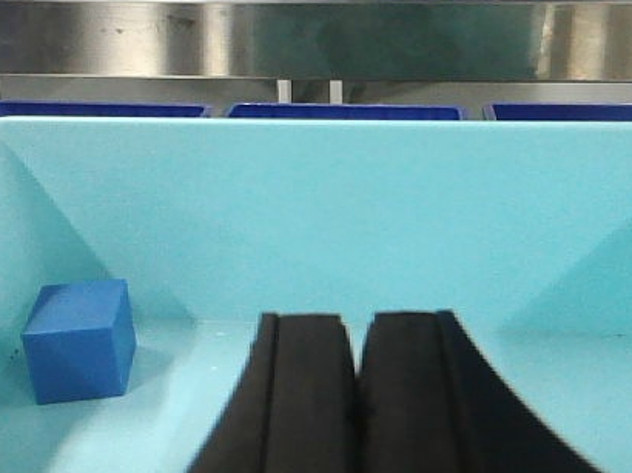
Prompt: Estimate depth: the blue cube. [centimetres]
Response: 30.2

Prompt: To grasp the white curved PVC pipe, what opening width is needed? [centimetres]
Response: White curved PVC pipe not found

